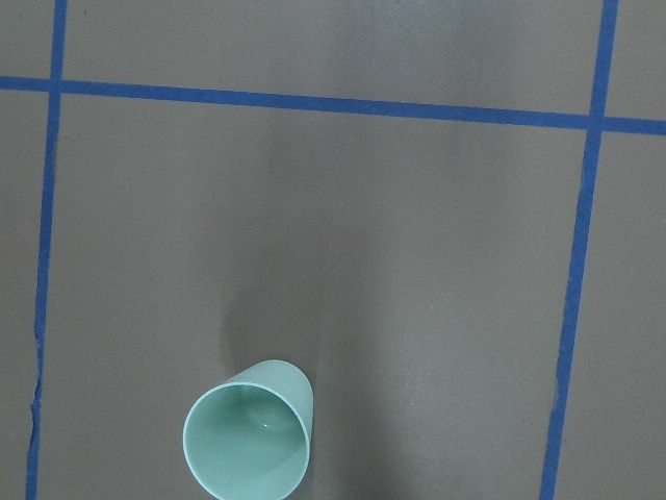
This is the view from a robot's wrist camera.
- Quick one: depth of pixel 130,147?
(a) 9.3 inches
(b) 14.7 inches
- b
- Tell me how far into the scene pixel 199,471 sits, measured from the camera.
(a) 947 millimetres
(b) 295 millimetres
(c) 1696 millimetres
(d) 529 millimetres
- b
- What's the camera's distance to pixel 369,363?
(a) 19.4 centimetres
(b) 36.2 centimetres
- b
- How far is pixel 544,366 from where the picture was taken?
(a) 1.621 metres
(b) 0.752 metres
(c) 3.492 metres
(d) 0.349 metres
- d
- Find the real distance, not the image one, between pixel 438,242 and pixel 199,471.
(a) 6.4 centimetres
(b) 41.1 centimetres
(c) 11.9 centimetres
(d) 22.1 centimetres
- d
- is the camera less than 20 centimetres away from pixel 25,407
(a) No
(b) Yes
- a
